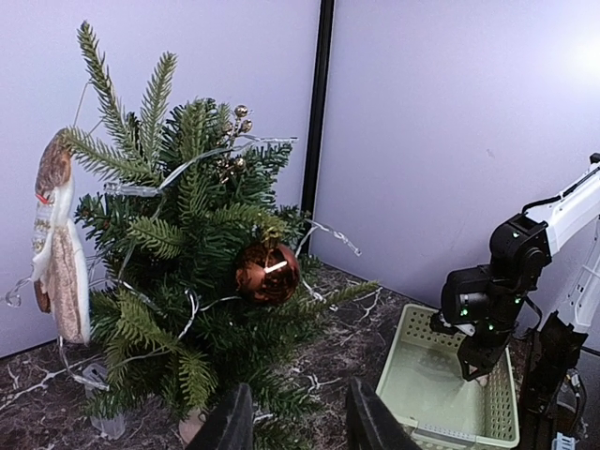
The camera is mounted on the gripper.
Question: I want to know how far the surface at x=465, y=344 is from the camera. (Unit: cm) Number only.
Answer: 42.3

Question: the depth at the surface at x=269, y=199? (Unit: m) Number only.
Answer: 0.256

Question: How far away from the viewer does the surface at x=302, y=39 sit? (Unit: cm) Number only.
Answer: 80.4

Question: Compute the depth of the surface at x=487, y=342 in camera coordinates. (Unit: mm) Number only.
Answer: 402

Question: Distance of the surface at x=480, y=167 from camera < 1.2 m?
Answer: yes

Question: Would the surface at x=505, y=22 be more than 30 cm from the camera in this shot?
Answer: yes

